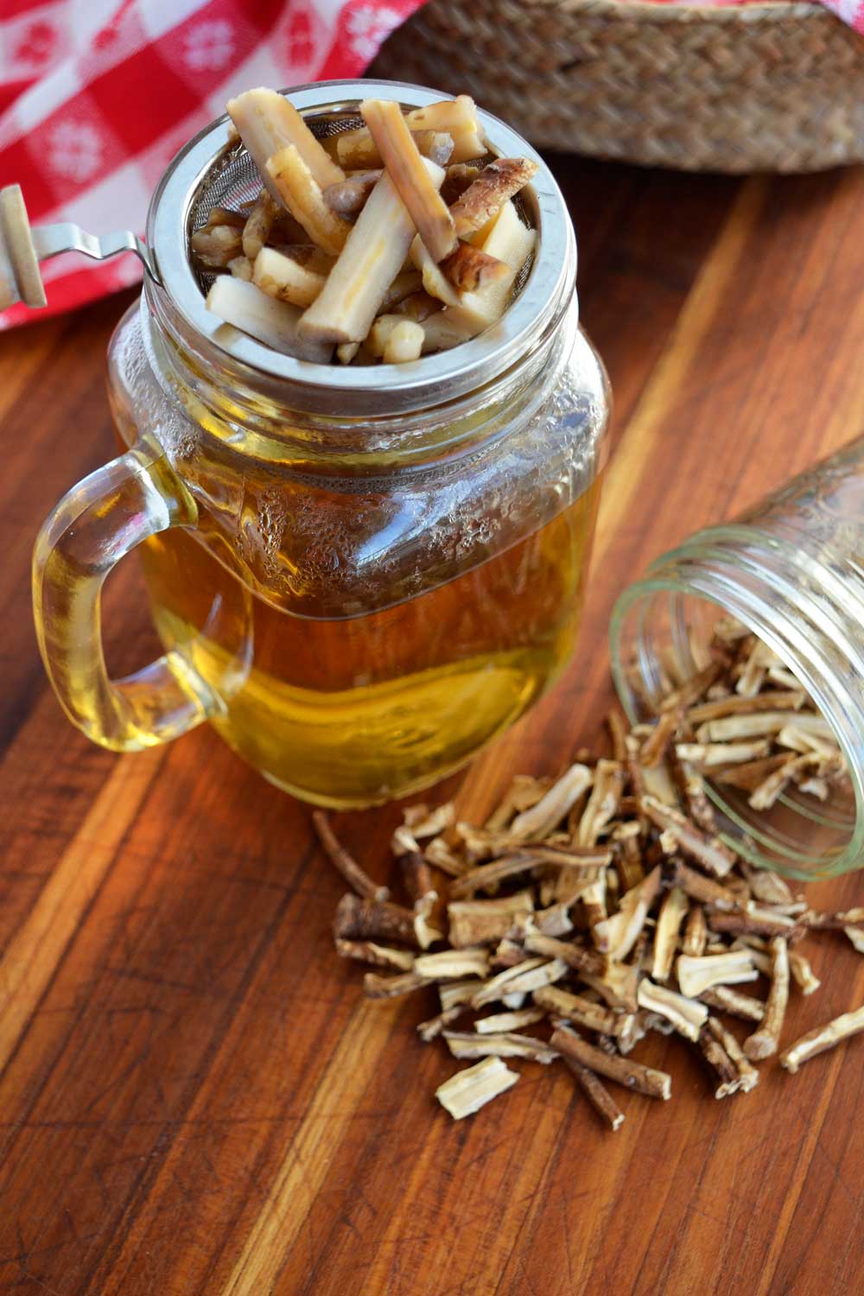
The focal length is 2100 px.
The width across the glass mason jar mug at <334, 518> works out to 10 centimetres.
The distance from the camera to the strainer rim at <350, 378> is 35 centimetres.
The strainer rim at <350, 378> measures 7 centimetres across.
